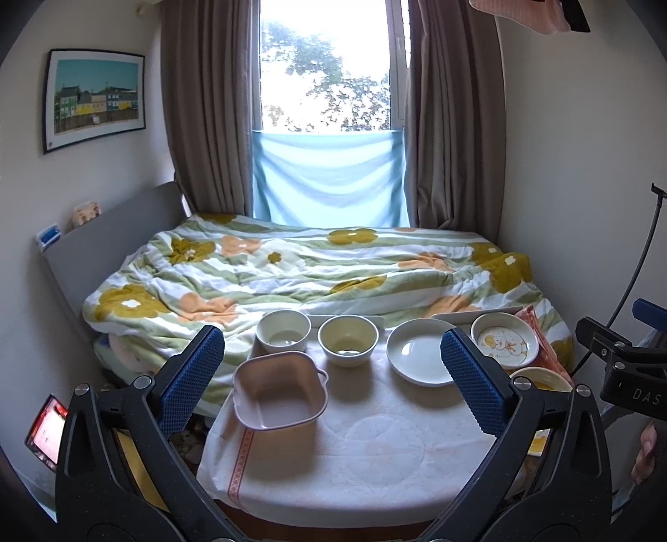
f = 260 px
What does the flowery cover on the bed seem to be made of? Fabric
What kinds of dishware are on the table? Bowls, plates and a square dish
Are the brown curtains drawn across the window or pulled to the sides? Pulled to the sides
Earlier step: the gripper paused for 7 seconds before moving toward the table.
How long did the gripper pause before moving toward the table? The gripper paused for 7 seconds.
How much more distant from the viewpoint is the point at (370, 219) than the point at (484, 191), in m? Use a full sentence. With the point at (484, 191) set to zero depth, the point at (370, 219) sits at 0.37 m.
